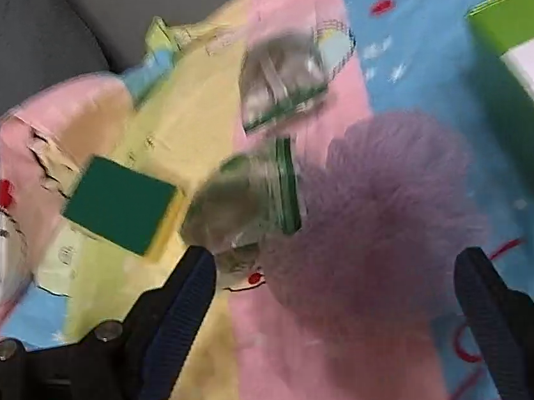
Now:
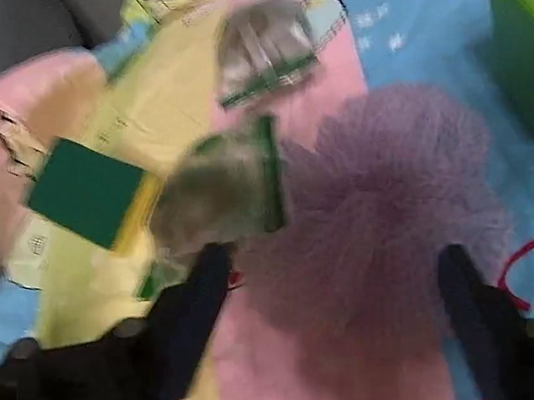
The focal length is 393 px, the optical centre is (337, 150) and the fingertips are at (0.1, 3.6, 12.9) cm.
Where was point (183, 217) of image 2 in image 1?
[211, 225]
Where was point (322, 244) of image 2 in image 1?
[328, 244]
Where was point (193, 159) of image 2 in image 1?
[220, 175]
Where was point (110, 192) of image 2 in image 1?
[143, 205]
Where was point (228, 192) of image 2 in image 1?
[252, 203]
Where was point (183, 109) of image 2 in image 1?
[207, 131]
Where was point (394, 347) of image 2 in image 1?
[390, 332]
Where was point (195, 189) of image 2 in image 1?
[222, 201]
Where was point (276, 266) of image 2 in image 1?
[290, 264]
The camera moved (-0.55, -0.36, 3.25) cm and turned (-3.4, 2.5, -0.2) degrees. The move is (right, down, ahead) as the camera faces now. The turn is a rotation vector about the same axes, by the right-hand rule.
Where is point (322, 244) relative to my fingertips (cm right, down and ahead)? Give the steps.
Match in image 1: (328, 244)
Lens distortion: small
Corrected for the turn = (328, 244) rotated by (3.4, -2.5, 0.2) degrees = (311, 220)
Shift in y = 220 - 244 = -24 px
Pixels from centre = 220 - 150 = 70 px
Depth = (focal length * move down - pixels from centre * move ahead) / shift = (393 * (-0.36) - 70 * 3.25) / (-24) = (-141.48 - 227.5) / (-24) = -368.98 / (-24) = 15.4 cm
Right of the camera = (x - centre x) * depth / focal length = (322 - 337) * 15.4 / 393 = -0.6 cm
Down from the camera = (y - centre y) * depth / focal length = (244 - 150) * 15.4 / 393 = 3.7 cm
From the fingertips = (right, down, depth) - fingertips = (-0.6, 3.7, 15.4) - (0.1, 3.6, 12.9) = (-0.7, 0.1, 2.5) cm
Would closing now pinch that exact spot? no
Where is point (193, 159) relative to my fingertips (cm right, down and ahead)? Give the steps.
Match in image 1: (220, 175)
Lens distortion: small
Corrected for the turn = (220, 175) rotated by (3.4, -2.5, 0.2) degrees = (201, 151)
Shift in x = 201 - 193 = 8 px, too small to triangulate
Depth by eye ≈ 17.9 cm
Right of the camera ≈ -6.9 cm
Down from the camera ≈ 0.4 cm
From the fingertips = (right, down, depth) - fingertips = (-6.9, 0.4, 17.9) - (0.1, 3.6, 12.9) = (-7.0, -3.2, 5.0) cm
Would closing now pinch that exact spot? no
